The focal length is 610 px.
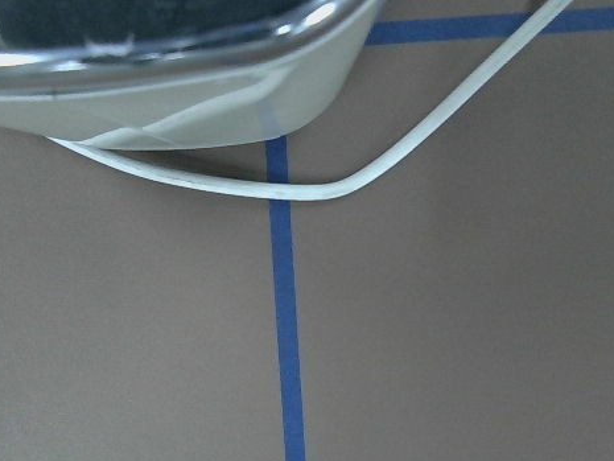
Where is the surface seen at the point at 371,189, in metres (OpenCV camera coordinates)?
(0.031, -0.019, 0.295)

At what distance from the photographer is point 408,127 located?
0.957ft

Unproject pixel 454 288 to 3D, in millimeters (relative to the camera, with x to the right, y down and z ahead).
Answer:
(71, 28, 299)

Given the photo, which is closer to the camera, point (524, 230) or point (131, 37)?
point (131, 37)

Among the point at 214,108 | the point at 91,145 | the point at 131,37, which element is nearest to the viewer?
the point at 131,37

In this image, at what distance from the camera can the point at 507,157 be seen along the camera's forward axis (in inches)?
11.64

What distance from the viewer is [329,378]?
0.30 m

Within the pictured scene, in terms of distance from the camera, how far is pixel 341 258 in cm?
29.7

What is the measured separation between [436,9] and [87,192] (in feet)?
0.60

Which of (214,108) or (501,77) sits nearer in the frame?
(214,108)

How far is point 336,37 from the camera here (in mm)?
124

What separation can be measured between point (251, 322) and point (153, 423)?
0.07m

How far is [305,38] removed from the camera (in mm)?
114

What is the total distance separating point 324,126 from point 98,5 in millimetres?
190

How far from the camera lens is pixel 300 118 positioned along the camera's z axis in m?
0.25

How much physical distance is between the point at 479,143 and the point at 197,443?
0.657 ft

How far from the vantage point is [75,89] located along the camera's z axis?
114mm

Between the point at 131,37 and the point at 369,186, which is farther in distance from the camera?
the point at 369,186

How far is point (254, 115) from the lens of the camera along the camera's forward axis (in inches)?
7.56

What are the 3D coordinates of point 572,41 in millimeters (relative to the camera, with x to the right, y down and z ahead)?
(123, -87, 293)

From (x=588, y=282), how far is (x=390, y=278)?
3.75 inches

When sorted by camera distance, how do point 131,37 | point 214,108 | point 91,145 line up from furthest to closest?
point 91,145
point 214,108
point 131,37

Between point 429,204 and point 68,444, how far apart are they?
0.21 meters
